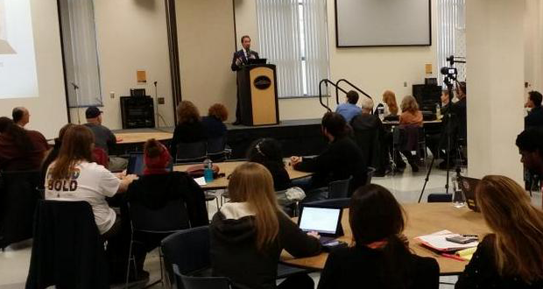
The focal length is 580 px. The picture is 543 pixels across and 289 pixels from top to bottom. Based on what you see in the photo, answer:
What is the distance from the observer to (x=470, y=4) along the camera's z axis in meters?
6.10

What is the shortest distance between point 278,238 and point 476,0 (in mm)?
4460

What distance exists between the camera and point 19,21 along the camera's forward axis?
32.1 feet

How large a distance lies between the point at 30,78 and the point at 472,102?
7.41 metres

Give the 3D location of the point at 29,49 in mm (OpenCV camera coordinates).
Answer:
(-4172, -1637, 9914)

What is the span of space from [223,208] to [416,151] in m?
6.49

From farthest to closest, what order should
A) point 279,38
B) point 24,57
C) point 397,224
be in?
point 279,38 > point 24,57 > point 397,224

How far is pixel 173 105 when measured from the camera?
11453mm

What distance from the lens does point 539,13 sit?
13.2m

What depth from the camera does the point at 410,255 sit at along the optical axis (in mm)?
2045

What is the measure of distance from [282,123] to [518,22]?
530 centimetres

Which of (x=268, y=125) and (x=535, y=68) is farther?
(x=535, y=68)

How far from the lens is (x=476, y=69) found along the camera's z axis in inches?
242

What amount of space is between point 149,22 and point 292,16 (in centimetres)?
290

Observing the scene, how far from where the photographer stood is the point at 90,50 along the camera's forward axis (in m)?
10.9

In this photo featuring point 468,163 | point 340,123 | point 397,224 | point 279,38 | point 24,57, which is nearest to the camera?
point 397,224

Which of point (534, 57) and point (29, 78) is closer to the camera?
point (29, 78)

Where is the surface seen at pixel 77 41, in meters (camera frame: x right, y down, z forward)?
(-3.63, -1.92, 10.76)

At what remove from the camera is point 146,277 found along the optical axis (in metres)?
4.48

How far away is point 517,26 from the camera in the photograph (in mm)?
5902

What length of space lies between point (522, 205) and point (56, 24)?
384 inches

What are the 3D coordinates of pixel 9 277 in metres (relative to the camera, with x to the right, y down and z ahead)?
(-2.17, 1.10, 4.75)

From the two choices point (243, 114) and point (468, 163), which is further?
point (243, 114)
